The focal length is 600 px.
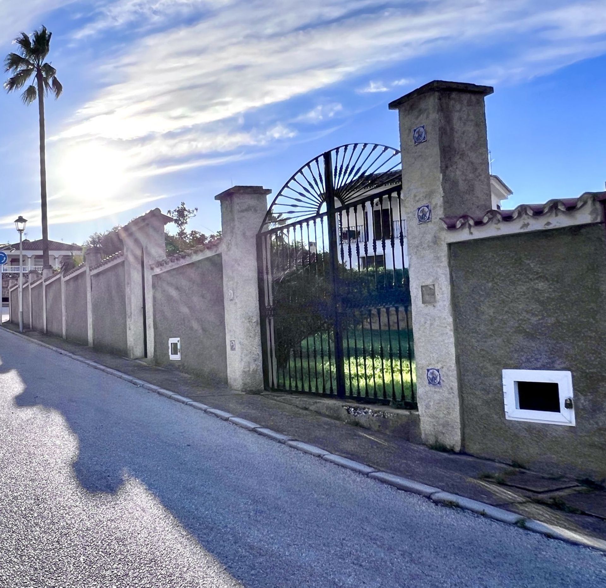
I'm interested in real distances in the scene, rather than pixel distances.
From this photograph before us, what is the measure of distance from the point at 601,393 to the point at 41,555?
408 centimetres

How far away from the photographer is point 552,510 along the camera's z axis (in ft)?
13.9

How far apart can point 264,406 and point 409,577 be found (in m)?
4.91

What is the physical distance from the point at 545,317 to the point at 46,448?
4831 mm

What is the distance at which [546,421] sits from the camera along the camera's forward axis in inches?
196

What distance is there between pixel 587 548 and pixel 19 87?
3193cm

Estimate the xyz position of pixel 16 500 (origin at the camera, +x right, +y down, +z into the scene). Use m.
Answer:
(-2.13, 1.54, 4.48)

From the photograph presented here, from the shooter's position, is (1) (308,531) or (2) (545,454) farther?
(2) (545,454)

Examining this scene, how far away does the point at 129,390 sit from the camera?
963 centimetres

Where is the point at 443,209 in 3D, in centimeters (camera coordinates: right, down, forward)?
(134, -80, 575)

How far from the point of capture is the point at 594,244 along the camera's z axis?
4613 millimetres

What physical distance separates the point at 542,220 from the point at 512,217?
286 millimetres

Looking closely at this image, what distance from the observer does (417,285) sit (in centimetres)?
604

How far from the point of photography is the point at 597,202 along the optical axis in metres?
4.53

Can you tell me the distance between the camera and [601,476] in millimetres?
4613

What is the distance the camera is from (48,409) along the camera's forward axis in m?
7.90

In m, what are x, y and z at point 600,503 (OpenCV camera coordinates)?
(2.14, 1.50, 4.32)

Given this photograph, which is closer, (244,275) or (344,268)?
(344,268)

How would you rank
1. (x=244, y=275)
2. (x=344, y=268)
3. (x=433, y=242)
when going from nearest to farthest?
(x=433, y=242)
(x=344, y=268)
(x=244, y=275)

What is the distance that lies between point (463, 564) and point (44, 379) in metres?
8.94

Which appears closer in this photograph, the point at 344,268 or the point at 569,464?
the point at 569,464

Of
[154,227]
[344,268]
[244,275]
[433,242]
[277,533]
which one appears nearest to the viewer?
[277,533]

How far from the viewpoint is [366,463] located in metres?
5.45
